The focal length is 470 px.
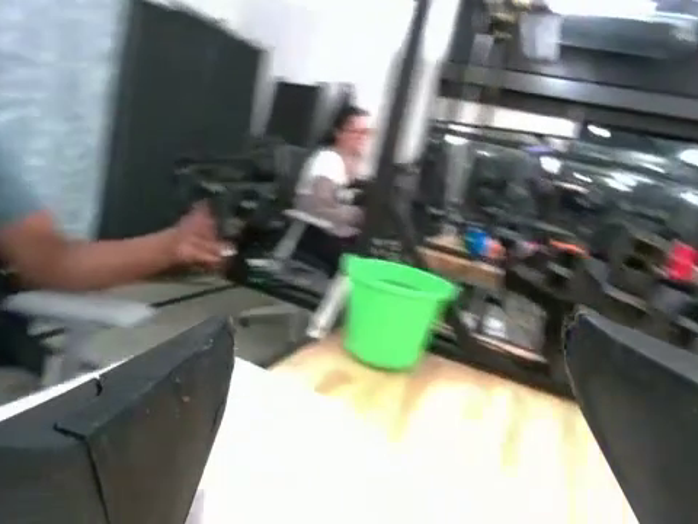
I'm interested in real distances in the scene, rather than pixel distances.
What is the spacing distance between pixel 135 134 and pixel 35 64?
56.0 centimetres

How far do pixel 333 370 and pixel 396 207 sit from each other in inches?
11.85

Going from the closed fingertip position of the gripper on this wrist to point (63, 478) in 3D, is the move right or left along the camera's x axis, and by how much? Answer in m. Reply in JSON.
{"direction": "left", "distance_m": 0.047}

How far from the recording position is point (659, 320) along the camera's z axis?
0.523m

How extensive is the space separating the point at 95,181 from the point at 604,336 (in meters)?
2.473

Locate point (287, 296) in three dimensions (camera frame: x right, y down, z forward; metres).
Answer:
(-0.116, 0.064, 0.906)

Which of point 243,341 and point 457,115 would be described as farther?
point 457,115

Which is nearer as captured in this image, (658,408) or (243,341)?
(658,408)

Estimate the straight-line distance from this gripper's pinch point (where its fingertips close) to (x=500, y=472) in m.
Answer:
0.462

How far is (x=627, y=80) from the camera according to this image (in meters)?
3.059

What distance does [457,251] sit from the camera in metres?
1.898

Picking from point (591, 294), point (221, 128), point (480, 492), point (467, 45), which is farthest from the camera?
point (467, 45)

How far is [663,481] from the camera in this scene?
0.075 metres

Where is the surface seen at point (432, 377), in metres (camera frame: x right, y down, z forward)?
(0.124, 0.171, 0.699)

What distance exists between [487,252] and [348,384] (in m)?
1.403

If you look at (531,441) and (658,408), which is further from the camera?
(531,441)

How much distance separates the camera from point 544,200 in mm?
3347

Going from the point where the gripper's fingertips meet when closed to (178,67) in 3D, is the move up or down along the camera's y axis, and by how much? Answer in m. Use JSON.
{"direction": "up", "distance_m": 1.041}

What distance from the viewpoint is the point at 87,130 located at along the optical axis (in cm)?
211.2

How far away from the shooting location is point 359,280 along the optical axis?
0.664 m

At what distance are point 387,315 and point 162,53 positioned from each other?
7.508 feet

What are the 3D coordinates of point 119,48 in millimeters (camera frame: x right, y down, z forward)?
(-1032, -962, 2145)

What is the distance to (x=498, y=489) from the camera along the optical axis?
1.525 feet

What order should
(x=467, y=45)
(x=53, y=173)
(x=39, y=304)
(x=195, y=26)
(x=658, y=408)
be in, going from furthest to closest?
(x=467, y=45)
(x=195, y=26)
(x=53, y=173)
(x=39, y=304)
(x=658, y=408)

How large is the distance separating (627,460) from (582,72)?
3.615 meters

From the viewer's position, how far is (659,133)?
316.2 cm

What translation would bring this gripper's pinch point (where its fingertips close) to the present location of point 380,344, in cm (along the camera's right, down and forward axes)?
(3.1, 9.8, 56.0)
